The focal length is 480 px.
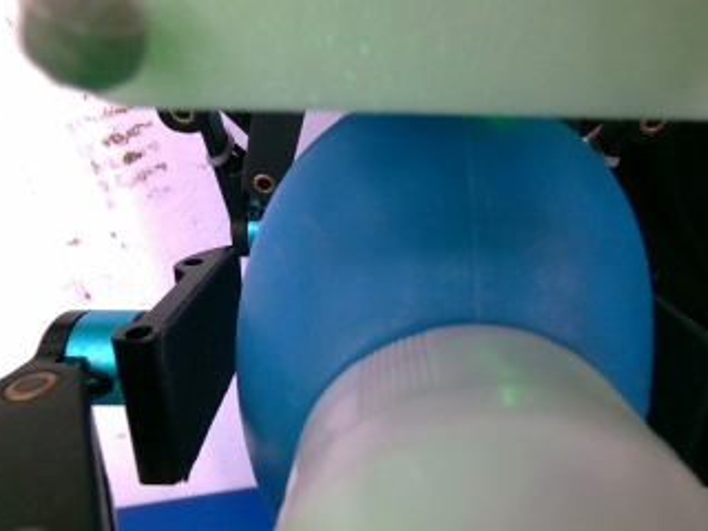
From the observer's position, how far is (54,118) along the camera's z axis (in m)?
0.250

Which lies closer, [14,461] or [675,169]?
[14,461]

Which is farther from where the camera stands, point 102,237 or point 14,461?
point 102,237

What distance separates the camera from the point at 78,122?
25.0 centimetres

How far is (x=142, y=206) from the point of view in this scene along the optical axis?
26.1 cm

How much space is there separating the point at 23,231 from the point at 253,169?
0.734 ft

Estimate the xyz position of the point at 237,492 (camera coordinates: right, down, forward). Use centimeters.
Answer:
(-7.4, 14.6, 30.9)

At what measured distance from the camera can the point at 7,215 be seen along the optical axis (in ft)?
0.874

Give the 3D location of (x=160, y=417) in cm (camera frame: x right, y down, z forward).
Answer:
(-3.0, 2.3, 7.4)

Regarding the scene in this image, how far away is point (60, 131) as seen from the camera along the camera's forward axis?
25.1cm

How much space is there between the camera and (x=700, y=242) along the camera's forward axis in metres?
0.336

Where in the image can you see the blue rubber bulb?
(450,275)

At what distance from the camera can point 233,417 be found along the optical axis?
295 millimetres

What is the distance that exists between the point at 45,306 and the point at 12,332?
29mm

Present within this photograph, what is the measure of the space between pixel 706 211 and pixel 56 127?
0.412m

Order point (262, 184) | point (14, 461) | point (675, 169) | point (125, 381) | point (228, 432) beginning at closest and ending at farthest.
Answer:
point (14, 461)
point (125, 381)
point (262, 184)
point (228, 432)
point (675, 169)

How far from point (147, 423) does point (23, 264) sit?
0.254m

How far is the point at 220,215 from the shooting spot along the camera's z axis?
0.852ft
